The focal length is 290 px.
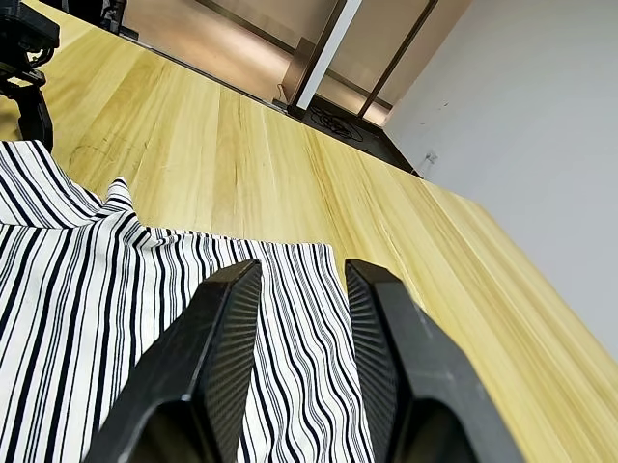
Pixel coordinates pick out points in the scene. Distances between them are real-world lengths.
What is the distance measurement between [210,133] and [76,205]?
24.6 cm

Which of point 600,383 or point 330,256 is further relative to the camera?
point 600,383

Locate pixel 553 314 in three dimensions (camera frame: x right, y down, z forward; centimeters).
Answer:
(50.8, 13.8, 60.4)

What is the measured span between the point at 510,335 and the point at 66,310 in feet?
1.824

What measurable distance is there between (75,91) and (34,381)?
13.90 inches

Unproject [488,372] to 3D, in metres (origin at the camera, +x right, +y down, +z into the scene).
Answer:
(0.227, 0.157, 0.369)

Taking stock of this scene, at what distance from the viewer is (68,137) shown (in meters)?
0.299

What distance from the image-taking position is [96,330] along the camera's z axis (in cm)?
18.8

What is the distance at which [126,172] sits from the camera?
1.006 ft

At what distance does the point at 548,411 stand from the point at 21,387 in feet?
1.750

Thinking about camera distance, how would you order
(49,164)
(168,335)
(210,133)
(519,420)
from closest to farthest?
1. (168,335)
2. (49,164)
3. (519,420)
4. (210,133)

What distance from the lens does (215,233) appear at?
309 millimetres

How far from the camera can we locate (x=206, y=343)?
0.197ft

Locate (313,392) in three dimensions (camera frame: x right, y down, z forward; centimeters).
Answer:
(0.5, 11.7, 23.8)

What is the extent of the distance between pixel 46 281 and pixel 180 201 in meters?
0.148

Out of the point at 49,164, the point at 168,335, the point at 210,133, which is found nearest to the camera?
the point at 168,335

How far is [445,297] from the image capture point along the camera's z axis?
448 mm

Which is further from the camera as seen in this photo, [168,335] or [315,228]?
[315,228]

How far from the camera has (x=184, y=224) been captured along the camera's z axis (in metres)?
0.298

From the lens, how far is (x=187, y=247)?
0.274 metres

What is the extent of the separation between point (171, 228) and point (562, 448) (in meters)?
0.505

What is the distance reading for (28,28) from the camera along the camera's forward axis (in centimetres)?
22.9
